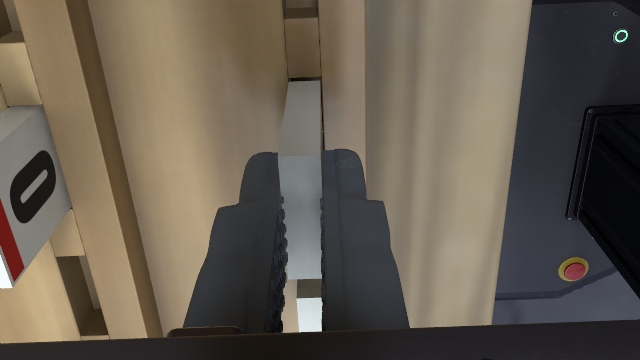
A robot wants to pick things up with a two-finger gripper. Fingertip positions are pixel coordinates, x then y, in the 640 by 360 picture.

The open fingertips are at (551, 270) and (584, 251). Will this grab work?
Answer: No

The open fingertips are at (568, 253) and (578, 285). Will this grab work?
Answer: Yes

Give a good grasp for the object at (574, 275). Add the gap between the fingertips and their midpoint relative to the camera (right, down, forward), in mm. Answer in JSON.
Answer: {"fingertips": [[556, 278], [590, 261]], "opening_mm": 58, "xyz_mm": [404, 143, 918]}

